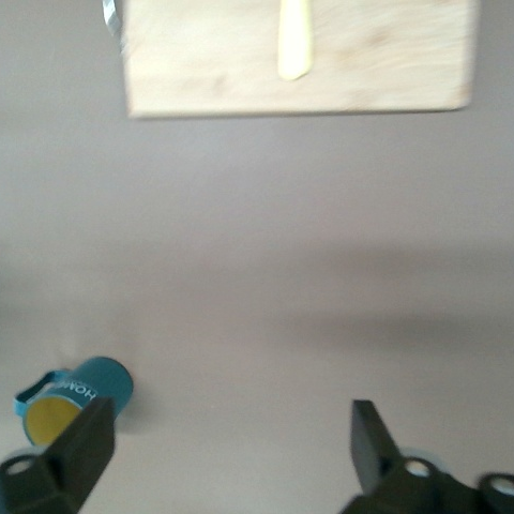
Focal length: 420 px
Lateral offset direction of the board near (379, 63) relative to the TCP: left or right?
That's right.
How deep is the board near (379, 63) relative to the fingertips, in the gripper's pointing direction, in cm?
Something like 24.9 cm.
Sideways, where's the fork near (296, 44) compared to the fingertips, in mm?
42 mm right.
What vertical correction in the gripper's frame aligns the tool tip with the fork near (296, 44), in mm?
You'd move 234 mm up.
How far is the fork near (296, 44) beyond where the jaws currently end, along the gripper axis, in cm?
It's 25.3 cm.
